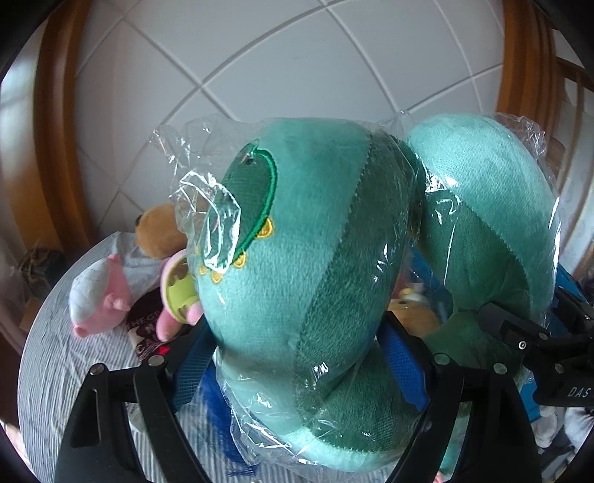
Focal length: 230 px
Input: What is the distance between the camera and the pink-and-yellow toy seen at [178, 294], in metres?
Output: about 0.328 metres
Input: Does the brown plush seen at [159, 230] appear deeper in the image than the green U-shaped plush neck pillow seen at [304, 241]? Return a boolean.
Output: true
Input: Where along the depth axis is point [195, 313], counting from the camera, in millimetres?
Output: about 299 millimetres
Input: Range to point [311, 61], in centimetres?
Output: about 45.5 centimetres
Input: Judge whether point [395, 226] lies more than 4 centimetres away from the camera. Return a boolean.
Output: true
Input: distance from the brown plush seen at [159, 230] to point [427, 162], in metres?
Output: about 0.545 metres
